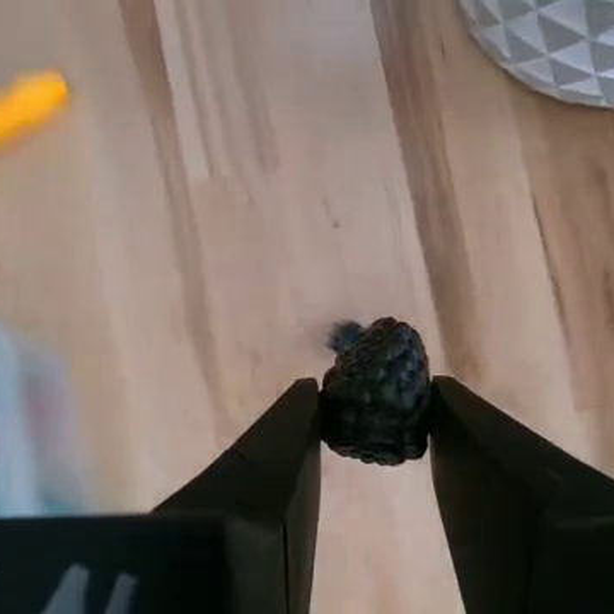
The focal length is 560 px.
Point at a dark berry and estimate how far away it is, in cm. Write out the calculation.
Pixel: (374, 396)
Edges: (376, 321), (376, 463)
Apparent span = 463 − 321 = 142 px
True span ≈ 2.6 cm
Distance from the camera = focal length × true span / apparent span = 560 × 2.6 / 142 = 10.3 cm
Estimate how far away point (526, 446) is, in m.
0.076
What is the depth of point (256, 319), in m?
0.226
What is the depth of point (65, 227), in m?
0.239
